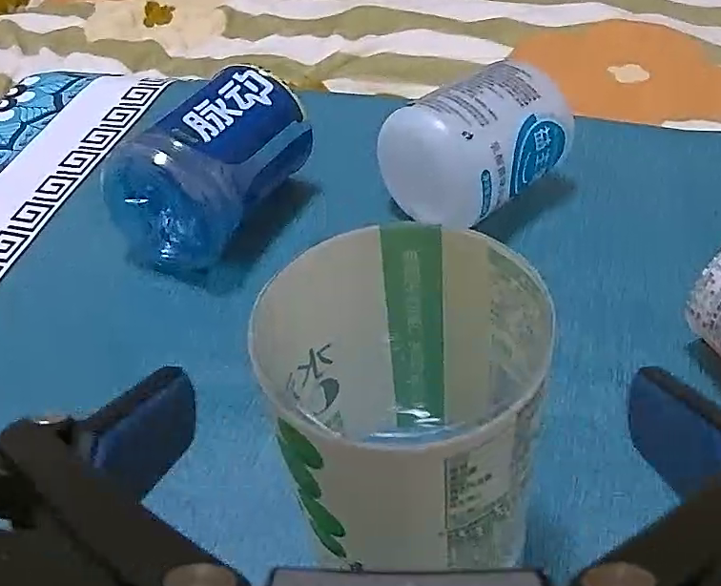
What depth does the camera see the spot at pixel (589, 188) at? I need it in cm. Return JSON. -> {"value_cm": 33.6}
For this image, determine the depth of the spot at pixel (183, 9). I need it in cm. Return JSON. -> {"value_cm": 100.3}
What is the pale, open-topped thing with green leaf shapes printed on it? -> A cup
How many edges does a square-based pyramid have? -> Eight edges
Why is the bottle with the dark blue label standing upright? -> It isn't upright; the bottle with the dark blue label is lying on its side.
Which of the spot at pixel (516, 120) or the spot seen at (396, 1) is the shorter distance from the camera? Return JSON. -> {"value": "spot at pixel (516, 120)"}
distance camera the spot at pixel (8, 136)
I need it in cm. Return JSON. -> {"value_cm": 41.1}
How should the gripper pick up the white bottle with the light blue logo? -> Close the jaws gently across the middle of its rounded body so it doesn't roll away or get squashed.
